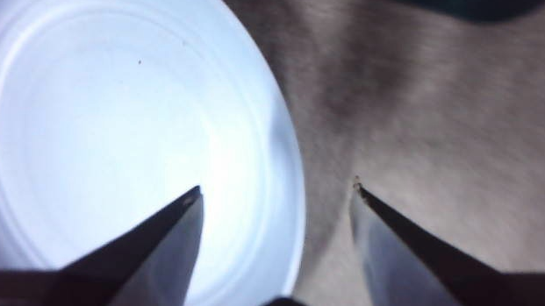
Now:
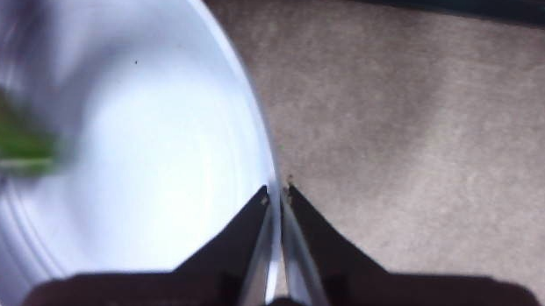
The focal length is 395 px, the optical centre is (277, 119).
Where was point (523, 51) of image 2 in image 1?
[428, 45]
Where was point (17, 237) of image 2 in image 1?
out of view
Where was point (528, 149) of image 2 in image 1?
[420, 169]
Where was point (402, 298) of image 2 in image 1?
on the gripper
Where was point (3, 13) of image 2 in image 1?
out of view
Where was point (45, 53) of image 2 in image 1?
out of view
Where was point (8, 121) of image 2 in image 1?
out of view
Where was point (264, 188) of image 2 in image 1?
on the gripper
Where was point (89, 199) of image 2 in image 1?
out of view
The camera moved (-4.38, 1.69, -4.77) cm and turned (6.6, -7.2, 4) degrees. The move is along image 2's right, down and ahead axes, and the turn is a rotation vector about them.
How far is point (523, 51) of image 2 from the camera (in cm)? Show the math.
Same point in image 1: (428, 45)
Lens distortion: small
With the camera's turn undone = (428, 45) rotated by (-6.6, 7.2, -4) degrees = (481, 76)
Parallax in x = 481 - 523 = -42 px
Pixels from centre = 481 - 277 = 204 px
Depth = (focal length · move right - pixels from centre · move ahead) / parallax = (395 · (-4.38) - 204 · (-4.77)) / (-42) = (-1730.1 - (-973.08)) / (-42) = -757.02 / (-42) = 18.0 cm
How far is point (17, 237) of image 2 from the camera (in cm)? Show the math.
Same point in image 1: out of view, so can't triangulate
Depth by eye ≈ 20.2 cm
